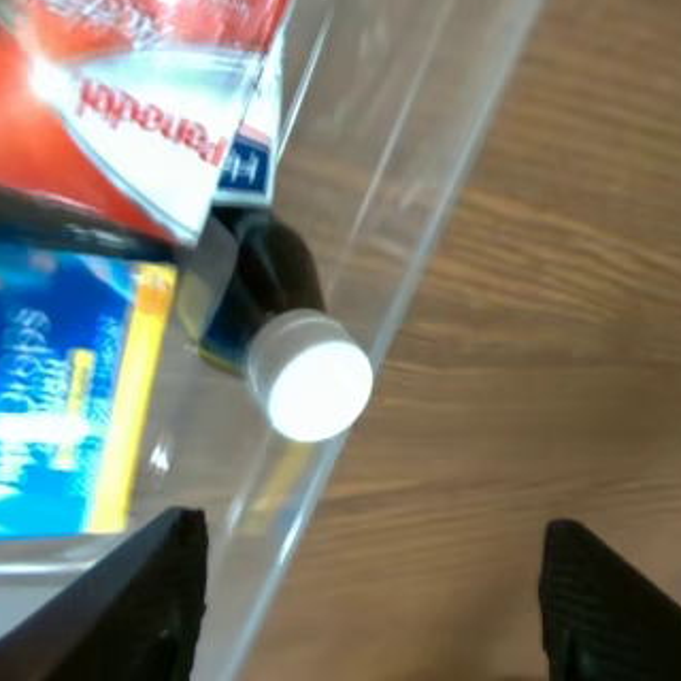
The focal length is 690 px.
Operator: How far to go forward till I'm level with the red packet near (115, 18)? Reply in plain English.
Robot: The red packet: 106 millimeters.
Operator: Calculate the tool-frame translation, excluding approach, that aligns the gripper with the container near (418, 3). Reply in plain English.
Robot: Move 19 millimeters to the right and 57 millimeters up.
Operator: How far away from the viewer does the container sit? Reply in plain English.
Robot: I'd estimate 275 millimeters.
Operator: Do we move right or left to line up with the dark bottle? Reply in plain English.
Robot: I'd say left.
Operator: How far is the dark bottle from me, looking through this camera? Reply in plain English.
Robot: I'd say 185 millimeters.
